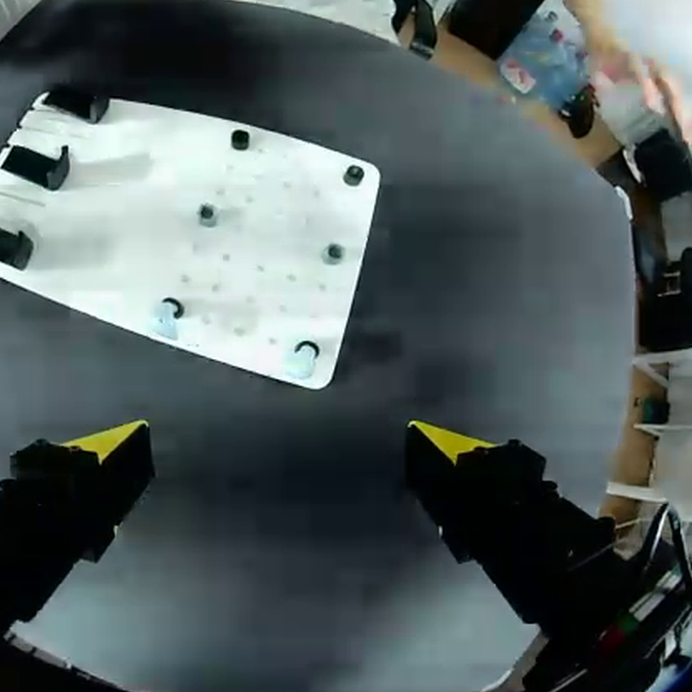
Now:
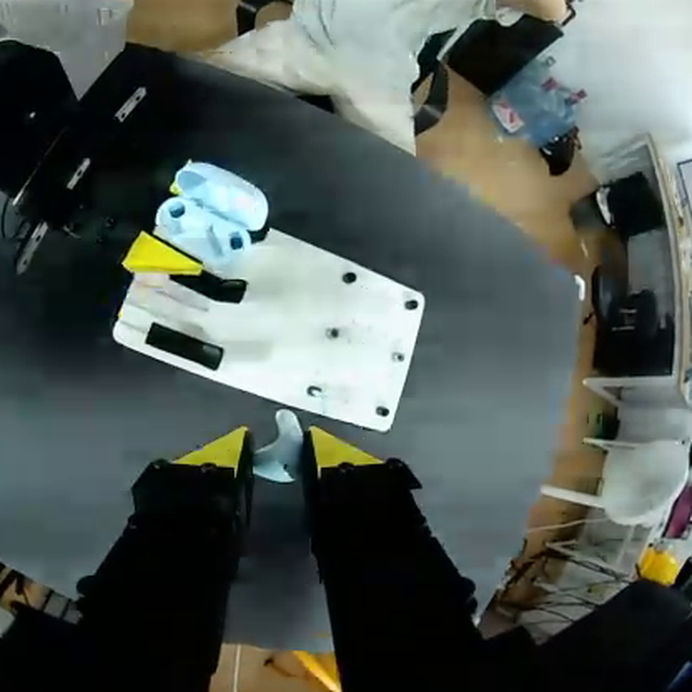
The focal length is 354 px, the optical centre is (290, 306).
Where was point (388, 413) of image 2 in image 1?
[321, 353]
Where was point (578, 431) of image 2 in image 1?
[630, 415]
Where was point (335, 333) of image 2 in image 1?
[210, 214]
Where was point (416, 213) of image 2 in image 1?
[360, 77]
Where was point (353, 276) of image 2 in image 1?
[247, 138]
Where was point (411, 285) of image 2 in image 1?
[354, 154]
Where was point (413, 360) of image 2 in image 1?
[367, 259]
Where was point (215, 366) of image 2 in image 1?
[20, 264]
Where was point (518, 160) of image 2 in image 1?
[535, 122]
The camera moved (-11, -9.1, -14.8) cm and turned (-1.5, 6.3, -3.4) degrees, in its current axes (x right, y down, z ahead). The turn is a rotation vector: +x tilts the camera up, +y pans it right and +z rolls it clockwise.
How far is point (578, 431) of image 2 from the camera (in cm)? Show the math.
Match in image 1: (630, 415)
Lens distortion: too large to triangulate
Depth ≈ 148.9 cm
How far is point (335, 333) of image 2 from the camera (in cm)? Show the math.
Match in image 1: (210, 214)
Lens distortion: small
Corrected for the turn = (210, 214) rotated by (1.5, -6.3, 3.4) degrees = (173, 195)
Disparity in x = 173 - 335 = -162 px
Pixels from centre = 173 - 290 = -117 px
Depth = (focal length × move right - pixels from centre × move ahead) / disparity = (354 × (-11) - (-117) × (-14.8)) / (-162) = (-3894 - 1731.6) / (-162) = -5625.6 / (-162) = 34.7 cm
